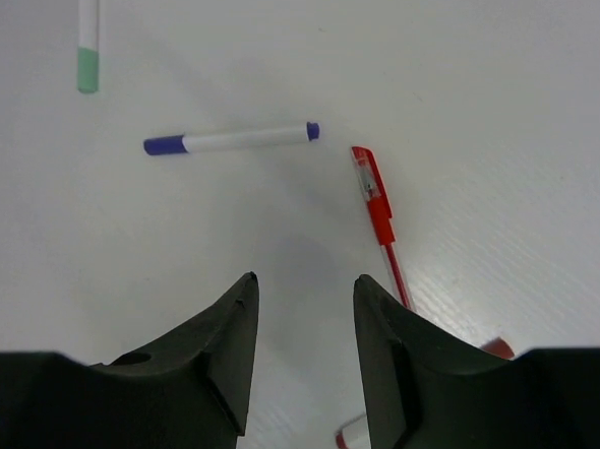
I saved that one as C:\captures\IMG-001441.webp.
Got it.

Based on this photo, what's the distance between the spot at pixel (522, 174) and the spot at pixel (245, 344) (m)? 0.209 m
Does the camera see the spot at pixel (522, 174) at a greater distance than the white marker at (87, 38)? no
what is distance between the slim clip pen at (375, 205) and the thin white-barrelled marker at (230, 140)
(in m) 0.108 m
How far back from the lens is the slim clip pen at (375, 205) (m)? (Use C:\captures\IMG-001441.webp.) 0.253 m
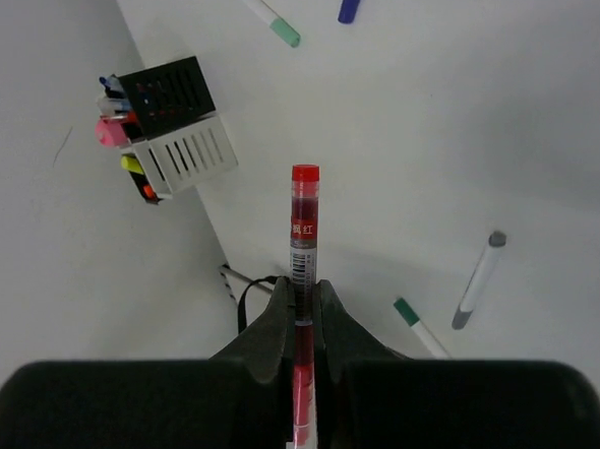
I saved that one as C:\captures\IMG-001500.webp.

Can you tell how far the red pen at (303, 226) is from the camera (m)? 0.134 m
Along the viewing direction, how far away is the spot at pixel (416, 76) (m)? 0.292 m
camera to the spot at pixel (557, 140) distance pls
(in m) 0.238 m
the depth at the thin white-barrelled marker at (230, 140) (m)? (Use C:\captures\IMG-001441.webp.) 0.276 m
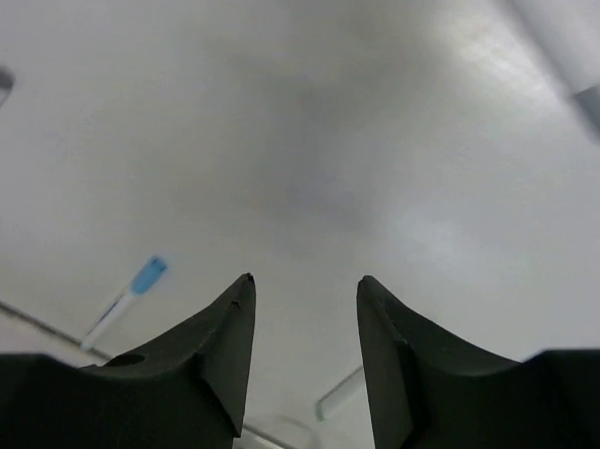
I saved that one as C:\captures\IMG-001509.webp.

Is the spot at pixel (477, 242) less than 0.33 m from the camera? yes
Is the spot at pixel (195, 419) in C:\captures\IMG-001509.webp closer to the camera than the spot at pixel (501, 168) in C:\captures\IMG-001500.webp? yes
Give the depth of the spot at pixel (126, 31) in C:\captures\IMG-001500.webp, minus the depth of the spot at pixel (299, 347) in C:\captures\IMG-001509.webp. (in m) 0.450 m
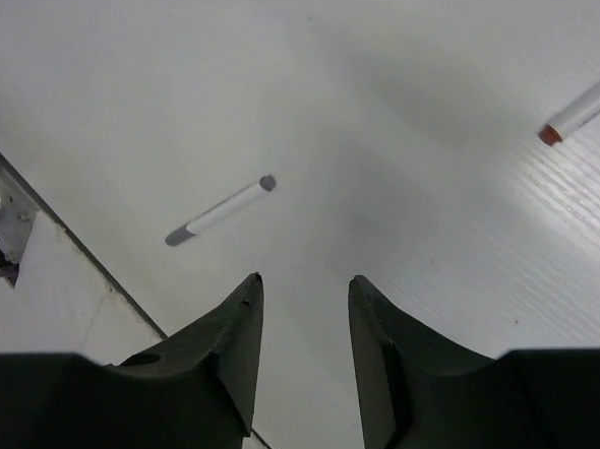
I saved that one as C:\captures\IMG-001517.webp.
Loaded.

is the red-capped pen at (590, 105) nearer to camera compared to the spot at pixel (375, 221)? yes
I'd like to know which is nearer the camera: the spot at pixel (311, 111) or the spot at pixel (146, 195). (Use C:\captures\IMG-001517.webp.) the spot at pixel (311, 111)
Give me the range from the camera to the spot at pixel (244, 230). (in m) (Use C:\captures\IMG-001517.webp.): 0.331 m
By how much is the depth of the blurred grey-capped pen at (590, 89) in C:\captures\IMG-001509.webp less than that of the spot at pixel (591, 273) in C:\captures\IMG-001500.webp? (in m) 0.090 m
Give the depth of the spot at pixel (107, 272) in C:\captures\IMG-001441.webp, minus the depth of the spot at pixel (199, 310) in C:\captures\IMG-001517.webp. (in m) -0.079 m
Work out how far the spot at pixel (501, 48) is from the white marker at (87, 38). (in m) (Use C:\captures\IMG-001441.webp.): 0.291 m
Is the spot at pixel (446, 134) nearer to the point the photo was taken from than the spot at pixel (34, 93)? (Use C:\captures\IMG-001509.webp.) yes
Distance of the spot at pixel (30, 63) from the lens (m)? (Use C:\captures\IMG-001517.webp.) 0.413 m
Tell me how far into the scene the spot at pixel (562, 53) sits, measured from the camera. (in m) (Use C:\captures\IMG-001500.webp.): 0.215 m
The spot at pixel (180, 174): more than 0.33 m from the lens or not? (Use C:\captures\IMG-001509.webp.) no
